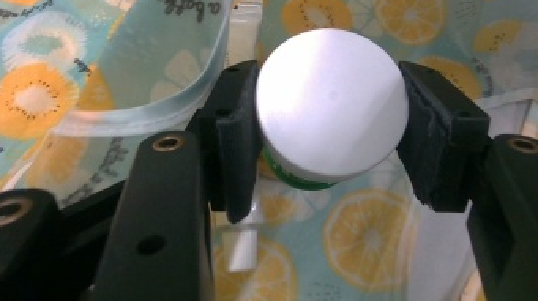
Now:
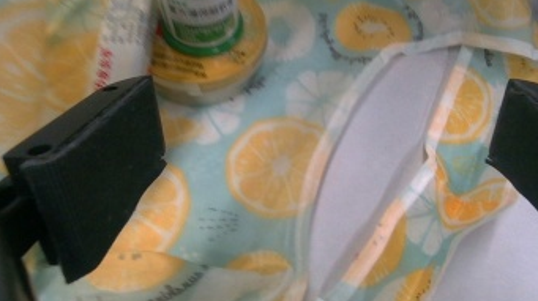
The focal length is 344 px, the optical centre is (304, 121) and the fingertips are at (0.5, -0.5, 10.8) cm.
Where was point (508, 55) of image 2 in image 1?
out of view
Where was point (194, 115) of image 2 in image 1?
[289, 193]
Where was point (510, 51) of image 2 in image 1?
out of view
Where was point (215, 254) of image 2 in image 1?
out of view
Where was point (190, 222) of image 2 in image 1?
[299, 298]
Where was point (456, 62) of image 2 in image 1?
[527, 119]
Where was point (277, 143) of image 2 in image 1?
[365, 215]
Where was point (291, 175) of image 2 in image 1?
[383, 250]
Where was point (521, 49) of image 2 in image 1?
out of view
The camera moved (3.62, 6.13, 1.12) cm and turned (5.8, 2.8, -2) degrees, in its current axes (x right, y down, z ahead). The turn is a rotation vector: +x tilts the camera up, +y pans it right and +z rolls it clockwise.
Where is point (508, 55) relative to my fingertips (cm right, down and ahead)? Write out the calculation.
In image 1: out of view, so can't triangulate
Depth ~ 20.1 cm
Right of the camera ~ 12.1 cm
Down from the camera ~ -3.9 cm
Offset = (right, down, depth) - fingertips = (12.1, -3.9, 20.1) - (0.5, -0.5, 10.8) = (11.6, -3.4, 9.3) cm
Between the fingers? no
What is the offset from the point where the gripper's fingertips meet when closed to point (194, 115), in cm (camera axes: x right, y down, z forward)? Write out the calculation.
In image 1: (289, 193)
Lens distortion: small
With the camera's turn undone = (289, 193) rotated by (-5.8, -2.8, 2) degrees = (268, 230)
Parallax in y = 230 - 115 = 115 px
Pixels from centre = 230 - 121 = 109 px
Depth = (focal length * move down - pixels from centre * move ahead) / parallax = (344 * 6.13 - 109 * 1.12) / 115 = (2108.72 - 122.08) / 115 = 1986.64 / 115 = 17.3 cm
Right of the camera = (x - centre x) * depth / focal length = (194 - 304) * 17.3 / 344 = -5.5 cm
Down from the camera = (y - centre y) * depth / focal length = (115 - 121) * 17.3 / 344 = -0.3 cm
Offset = (right, down, depth) - fingertips = (-5.5, -0.3, 17.3) - (0.5, -0.5, 10.8) = (-6.0, 0.2, 6.5) cm
Between the fingers? no
